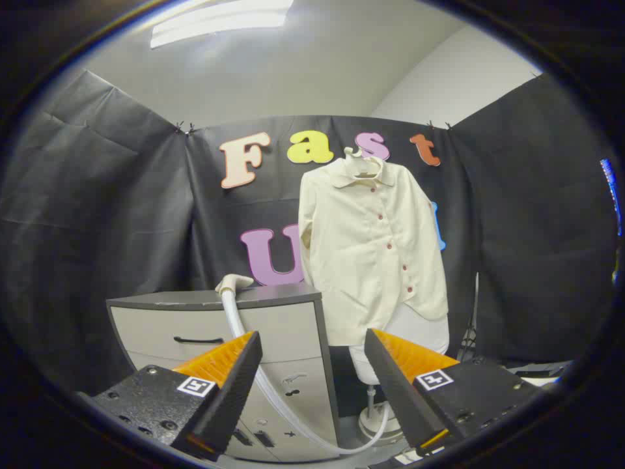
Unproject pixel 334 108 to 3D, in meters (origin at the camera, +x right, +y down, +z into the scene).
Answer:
(0.268, -1.768, 2.165)

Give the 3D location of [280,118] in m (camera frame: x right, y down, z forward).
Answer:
(-0.176, -0.744, 1.022)

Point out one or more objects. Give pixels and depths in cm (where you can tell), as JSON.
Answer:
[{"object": "grey drawer cabinet", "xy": [218, 326], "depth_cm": 35.6}, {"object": "cream button-up shirt", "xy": [373, 247], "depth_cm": 54.7}, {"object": "thin dark tripod-like stand", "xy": [471, 326], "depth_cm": 88.6}, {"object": "ceiling light", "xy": [221, 19]}, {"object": "white mannequin stand", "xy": [375, 417]}]

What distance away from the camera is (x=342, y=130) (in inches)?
41.26

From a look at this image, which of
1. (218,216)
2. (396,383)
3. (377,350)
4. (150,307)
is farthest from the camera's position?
(218,216)

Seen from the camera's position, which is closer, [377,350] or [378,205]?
[377,350]

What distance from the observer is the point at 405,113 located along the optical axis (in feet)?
5.413

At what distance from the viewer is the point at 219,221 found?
2.888ft

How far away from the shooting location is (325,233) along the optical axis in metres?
0.558

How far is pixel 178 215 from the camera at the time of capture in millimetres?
784

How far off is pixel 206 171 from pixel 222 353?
1022 mm

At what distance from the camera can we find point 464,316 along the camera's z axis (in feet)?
2.833

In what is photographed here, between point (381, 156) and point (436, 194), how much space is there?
0.382m

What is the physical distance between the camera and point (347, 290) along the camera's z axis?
1.629 ft

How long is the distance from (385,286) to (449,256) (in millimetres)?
649

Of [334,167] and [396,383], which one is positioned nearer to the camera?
[396,383]

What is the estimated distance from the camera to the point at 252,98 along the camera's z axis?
1726mm

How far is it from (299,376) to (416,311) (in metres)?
0.368
